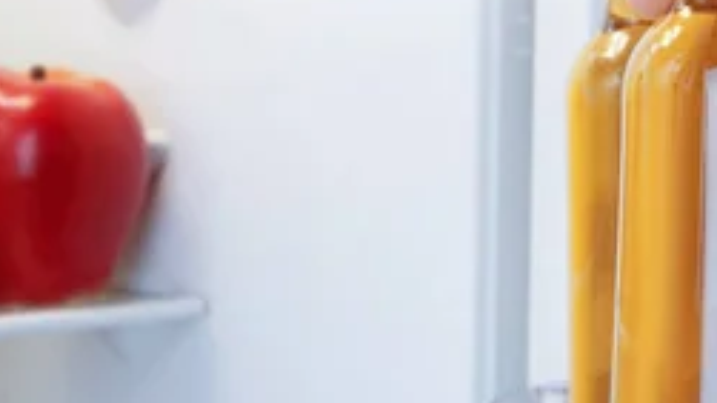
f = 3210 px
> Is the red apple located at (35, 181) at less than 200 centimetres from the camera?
Yes.
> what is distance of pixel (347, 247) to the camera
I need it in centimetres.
116
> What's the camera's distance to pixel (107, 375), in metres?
1.26
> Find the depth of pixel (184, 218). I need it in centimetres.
122
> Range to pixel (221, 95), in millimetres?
1208
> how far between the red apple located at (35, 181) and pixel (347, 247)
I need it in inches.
5
